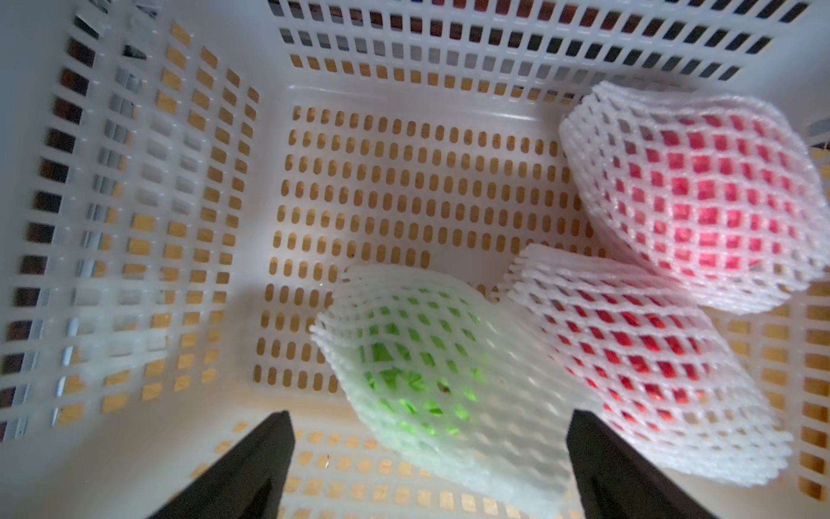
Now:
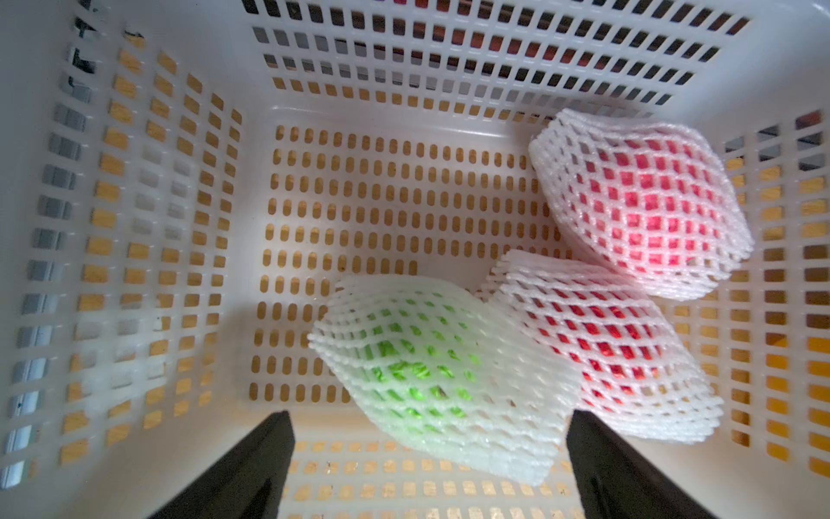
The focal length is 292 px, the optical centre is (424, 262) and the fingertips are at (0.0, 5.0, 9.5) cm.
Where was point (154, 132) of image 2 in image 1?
[164, 104]
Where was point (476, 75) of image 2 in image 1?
[502, 47]
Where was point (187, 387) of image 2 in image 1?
[190, 363]
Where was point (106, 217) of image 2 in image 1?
[110, 185]
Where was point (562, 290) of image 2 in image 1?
[587, 292]
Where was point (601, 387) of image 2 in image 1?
[633, 409]
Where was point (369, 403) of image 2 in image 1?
[362, 409]
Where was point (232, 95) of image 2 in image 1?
[249, 72]
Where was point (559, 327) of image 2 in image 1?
[582, 334]
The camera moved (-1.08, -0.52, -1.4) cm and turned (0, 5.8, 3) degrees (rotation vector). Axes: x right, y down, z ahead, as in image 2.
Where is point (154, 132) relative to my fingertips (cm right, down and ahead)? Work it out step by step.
In image 1: (164, 104)
Lens distortion: small
With the camera's turn undone = (164, 104) rotated by (0, -5.8, -3) degrees = (96, 103)
Parallax in x = 96 - 154 = -58 px
Pixels from centre = 96 - 424 = -328 px
Depth = (focal length × move right - pixels from centre × move ahead) / parallax = (292 × (-1.08) - (-328) × (-1.4)) / (-58) = (-315.36 - 459.2) / (-58) = -774.56 / (-58) = 13.4 cm
Right of the camera ≈ -12.5 cm
Down from the camera ≈ -5.6 cm
Offset = (right, down, depth) - fingertips = (-12.5, -5.6, 13.4) - (0.0, 5.0, 9.5) = (-12.5, -10.6, 3.9) cm
Would closing now pinch that exact spot? no
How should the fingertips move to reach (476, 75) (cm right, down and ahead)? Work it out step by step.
In image 1: (502, 47)
Lens distortion: small
With the camera's turn undone = (502, 47) rotated by (0, -5.8, -3) degrees = (460, 48)
Parallax in y = 48 - 75 = -27 px
Pixels from centre = 48 - 262 = -214 px
Depth = (focal length × move down - pixels from centre × move ahead) / parallax = (292 × (-0.52) - (-214) × (-1.4)) / (-27) = (-151.84 - 299.6) / (-27) = -451.44 / (-27) = 16.7 cm
Right of the camera ≈ 2.9 cm
Down from the camera ≈ -10.1 cm
Offset = (right, down, depth) - fingertips = (2.9, -10.1, 16.7) - (0.0, 5.0, 9.5) = (2.9, -15.1, 7.2) cm
Would closing now pinch that exact spot? no
